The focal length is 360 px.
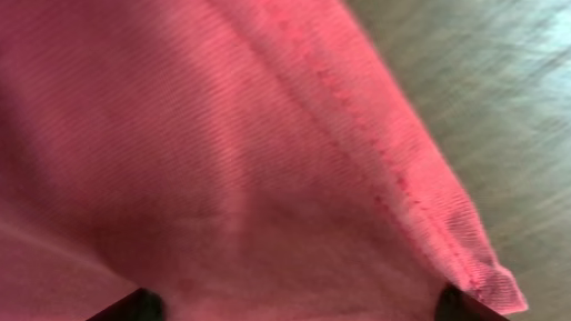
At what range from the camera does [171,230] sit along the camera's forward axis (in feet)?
0.26

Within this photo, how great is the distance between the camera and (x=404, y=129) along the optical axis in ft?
0.22

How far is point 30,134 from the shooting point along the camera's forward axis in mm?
68

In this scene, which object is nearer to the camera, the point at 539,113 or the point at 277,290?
the point at 539,113

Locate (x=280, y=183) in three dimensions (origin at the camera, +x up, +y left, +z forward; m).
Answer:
(-0.005, 0.001, 0.073)

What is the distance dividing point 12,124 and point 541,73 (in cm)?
9.4

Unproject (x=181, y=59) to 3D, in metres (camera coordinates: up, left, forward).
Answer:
(0.016, 0.017, 0.059)

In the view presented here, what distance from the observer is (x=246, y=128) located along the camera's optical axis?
2.60 inches

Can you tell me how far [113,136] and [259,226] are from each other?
0.03 meters

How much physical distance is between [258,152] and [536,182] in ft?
0.19

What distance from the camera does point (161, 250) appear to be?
84 millimetres

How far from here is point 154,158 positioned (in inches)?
2.75

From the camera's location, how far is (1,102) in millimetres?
65

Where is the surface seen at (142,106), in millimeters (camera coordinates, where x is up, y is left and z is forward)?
(9, 25, 64)

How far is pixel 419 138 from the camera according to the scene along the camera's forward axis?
0.07m

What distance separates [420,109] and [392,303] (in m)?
0.06

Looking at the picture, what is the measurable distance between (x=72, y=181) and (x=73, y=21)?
0.03 meters

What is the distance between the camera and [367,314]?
0.314 feet

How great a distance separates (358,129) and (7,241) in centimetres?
8.2

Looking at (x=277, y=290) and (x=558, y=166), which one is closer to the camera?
(x=558, y=166)

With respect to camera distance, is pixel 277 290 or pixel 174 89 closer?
pixel 174 89
